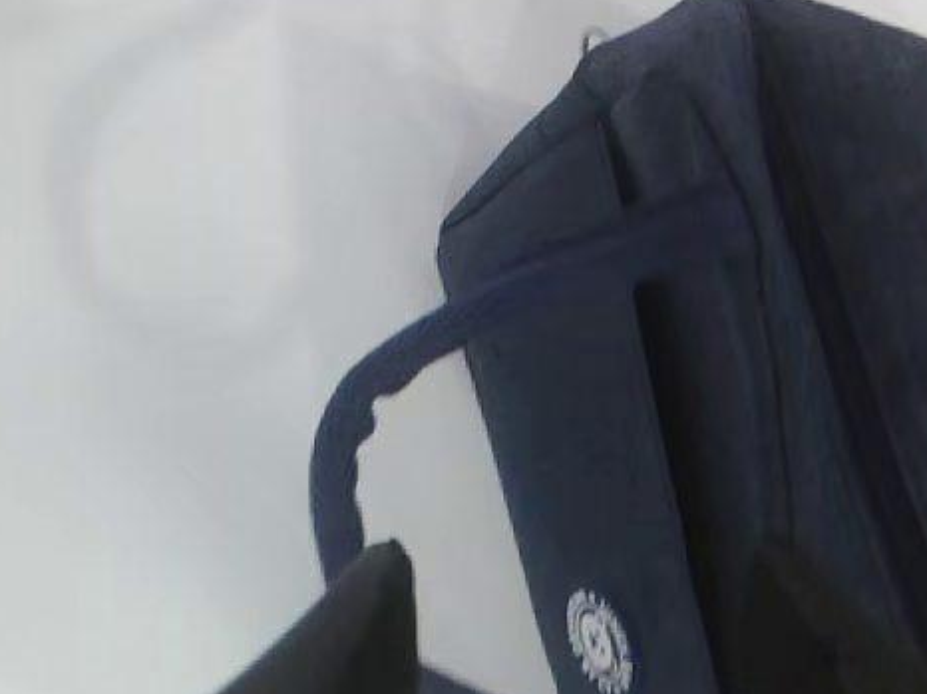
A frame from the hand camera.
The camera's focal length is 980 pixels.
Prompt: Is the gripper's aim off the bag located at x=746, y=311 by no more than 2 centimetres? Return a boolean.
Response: False

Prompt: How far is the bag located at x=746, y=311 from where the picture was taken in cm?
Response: 21.4 centimetres.

